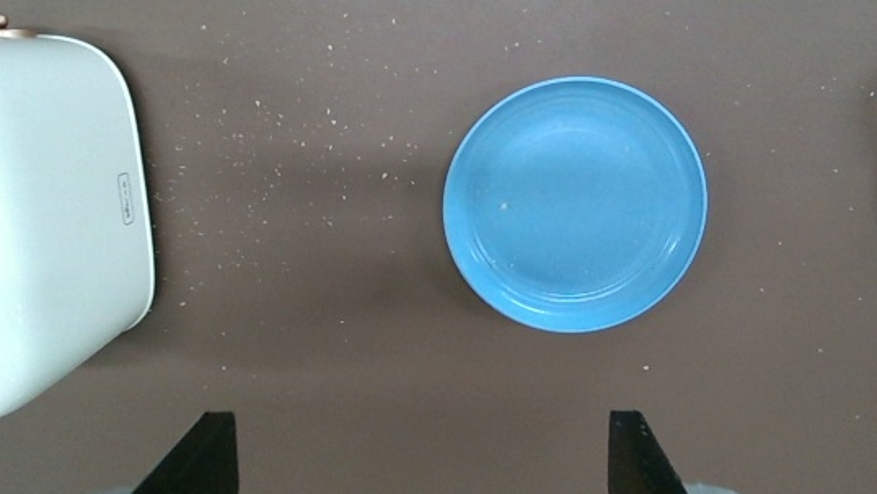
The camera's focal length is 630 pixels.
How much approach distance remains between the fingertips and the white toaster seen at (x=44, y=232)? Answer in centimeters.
20.2 cm
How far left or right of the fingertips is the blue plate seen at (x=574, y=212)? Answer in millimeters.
right 95 mm
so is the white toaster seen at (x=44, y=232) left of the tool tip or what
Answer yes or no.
yes
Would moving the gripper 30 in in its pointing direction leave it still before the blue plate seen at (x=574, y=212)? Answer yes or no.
no
